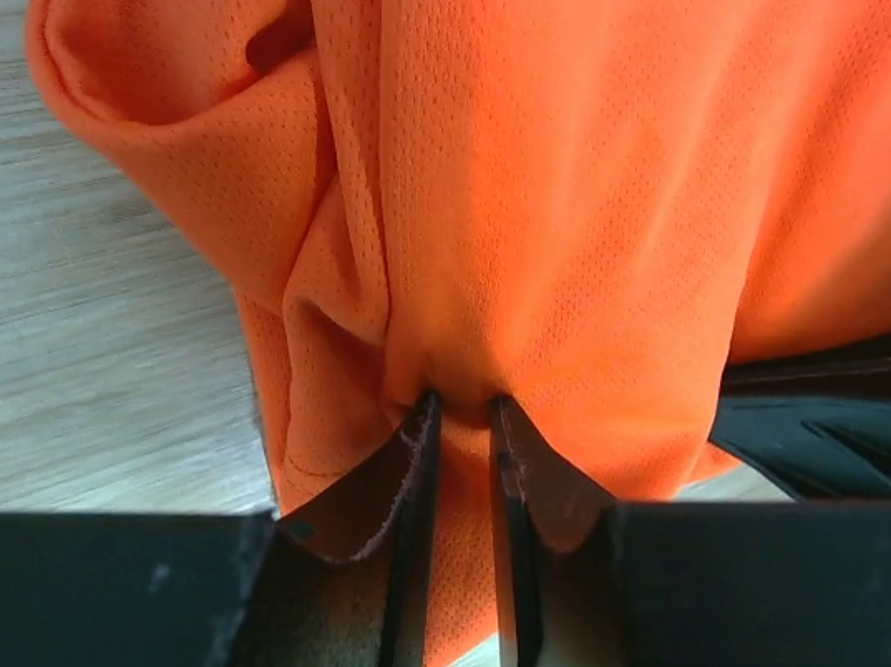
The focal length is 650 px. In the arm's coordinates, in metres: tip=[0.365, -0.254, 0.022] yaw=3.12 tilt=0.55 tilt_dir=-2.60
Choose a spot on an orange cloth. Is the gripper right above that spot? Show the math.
Orange cloth: at (555, 163)
Spot straight below the gripper: (466, 403)
Gap right in the image ≈ 0.013 m
Gap up in the image ≈ 0.057 m
Image right, in the arm's axes = (cos(yaw), sin(yaw)) = (cos(3.12), sin(3.12)) = (-1.000, 0.022)
Image up, in the arm's axes = (-sin(yaw), cos(yaw)) = (-0.022, -1.000)
Move = gap right * image right + gap up * image up = 0.013 * (-1.000, 0.022) + 0.057 * (-0.022, -1.000) = (-0.014, -0.057) m
New position = tip + move = (0.365, -0.254) + (-0.014, -0.057) = (0.351, -0.311) m
Distance to move = sqrt((-0.014)^2 + (-0.057)^2) = 0.059 m
Lined up (within 0.02 m)? 0.059 >= 0.02, so no
